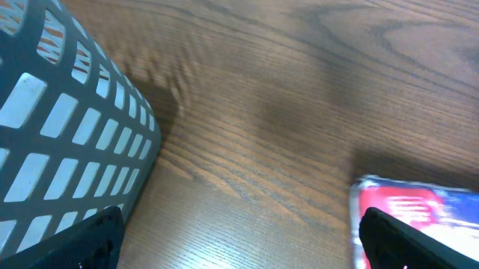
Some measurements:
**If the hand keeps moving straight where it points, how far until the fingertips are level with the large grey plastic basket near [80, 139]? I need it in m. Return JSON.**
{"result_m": 0.065}

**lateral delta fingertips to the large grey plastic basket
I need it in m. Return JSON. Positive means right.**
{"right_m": -0.101}

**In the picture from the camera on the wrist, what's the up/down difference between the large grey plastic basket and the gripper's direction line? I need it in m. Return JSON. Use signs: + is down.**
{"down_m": -0.003}

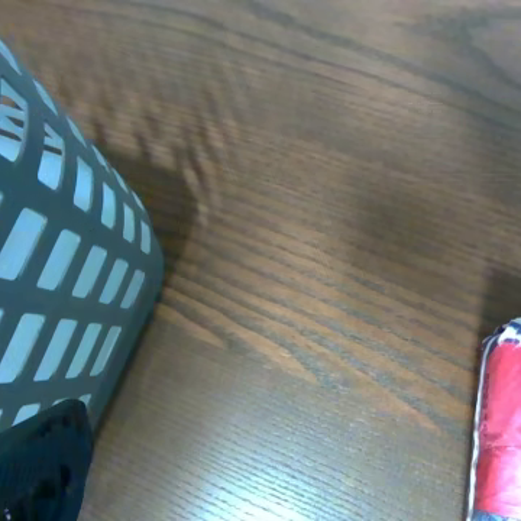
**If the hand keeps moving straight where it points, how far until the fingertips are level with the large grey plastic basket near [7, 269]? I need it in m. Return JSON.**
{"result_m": 0.065}

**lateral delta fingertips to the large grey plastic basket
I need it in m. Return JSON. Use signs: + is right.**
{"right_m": -0.101}

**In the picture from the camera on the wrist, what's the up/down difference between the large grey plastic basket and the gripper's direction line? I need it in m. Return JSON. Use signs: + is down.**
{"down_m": -0.003}

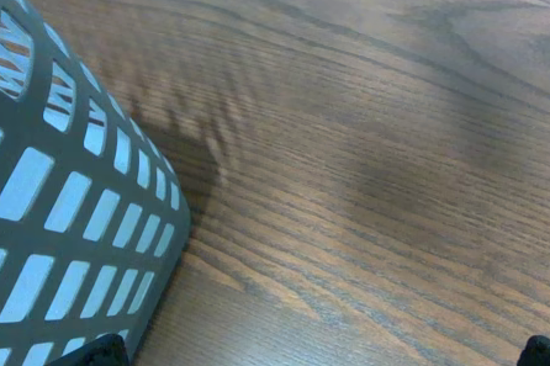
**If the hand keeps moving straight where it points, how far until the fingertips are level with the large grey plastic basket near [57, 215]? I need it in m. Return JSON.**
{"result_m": 0.065}

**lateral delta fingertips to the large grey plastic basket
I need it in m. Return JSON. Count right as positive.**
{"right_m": -0.100}

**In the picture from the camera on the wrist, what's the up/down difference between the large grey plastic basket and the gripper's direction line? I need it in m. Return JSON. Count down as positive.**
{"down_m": -0.007}

